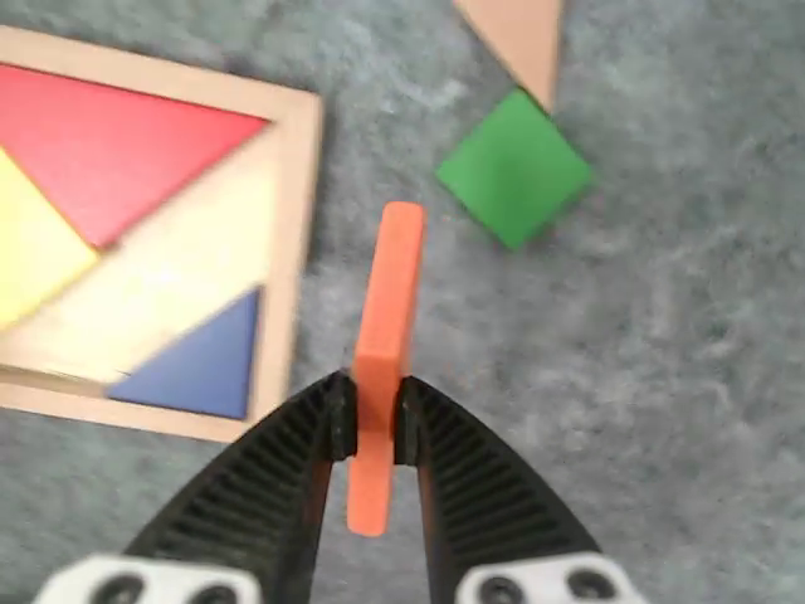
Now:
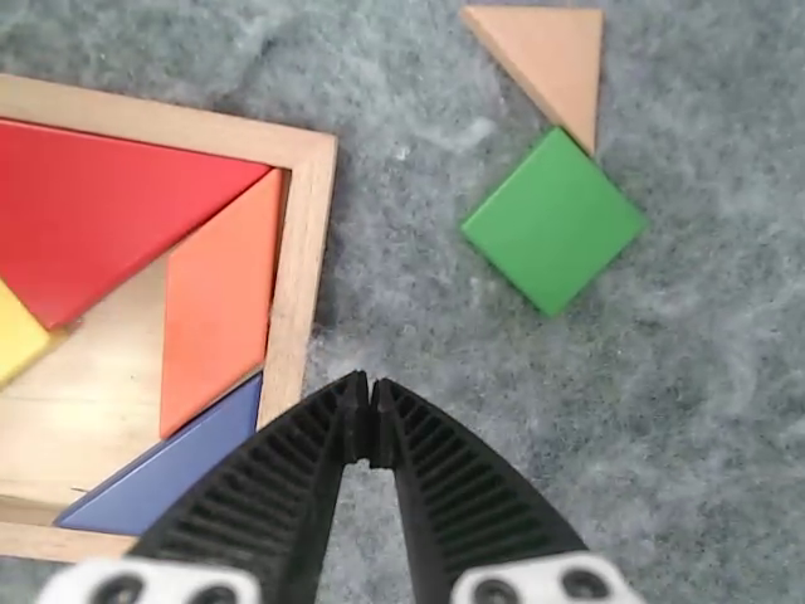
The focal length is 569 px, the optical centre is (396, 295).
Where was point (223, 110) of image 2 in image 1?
[232, 68]
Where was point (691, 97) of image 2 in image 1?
[641, 60]
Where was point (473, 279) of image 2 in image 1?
[447, 217]
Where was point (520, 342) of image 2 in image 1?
[486, 271]
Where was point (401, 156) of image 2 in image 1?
[388, 109]
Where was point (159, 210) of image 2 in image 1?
[184, 153]
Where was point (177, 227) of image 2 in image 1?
[199, 167]
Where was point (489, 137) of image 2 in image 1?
[461, 95]
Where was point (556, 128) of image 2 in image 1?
[519, 89]
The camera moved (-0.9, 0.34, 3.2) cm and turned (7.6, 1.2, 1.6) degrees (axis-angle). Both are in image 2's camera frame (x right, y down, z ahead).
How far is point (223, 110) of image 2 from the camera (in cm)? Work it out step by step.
Match in image 1: (232, 68)
Lens distortion: small
Without the rotation = (232, 68) rotated by (-7.6, -1.2, -1.6) degrees = (221, 155)
Parallax in y = 155 - 110 = 45 px
Pixels from centre = 155 - 295 = -140 px
Depth = (focal length * move down - pixels from centre * move ahead) / parallax = (569 * 0.34 - (-140) * 3.2) / 45 = (193.46 - (-448)) / 45 = 641.46 / 45 = 14.3 cm
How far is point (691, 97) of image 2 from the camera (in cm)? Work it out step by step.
Match in image 1: (641, 60)
Lens distortion: small
Without the rotation = (641, 60) rotated by (-7.6, -1.2, -1.6) degrees = (611, 140)
Parallax in x = 611 - 691 = -80 px
Pixels from centre = 611 - 396 = 215 px
Depth = (focal length * move right - pixels from centre * move ahead) / parallax = (569 * (-0.9) - 215 * 3.2) / (-80) = (-512.1 - 688) / (-80) = -1200.1 / (-80) = 15.0 cm
